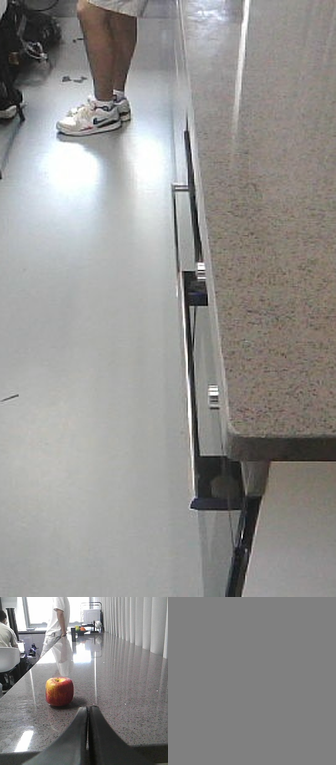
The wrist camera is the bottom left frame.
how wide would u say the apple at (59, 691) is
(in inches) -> 2.6 inches
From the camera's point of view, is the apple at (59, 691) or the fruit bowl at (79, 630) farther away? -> The fruit bowl
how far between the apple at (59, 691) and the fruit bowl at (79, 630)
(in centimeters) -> 209.8 centimeters
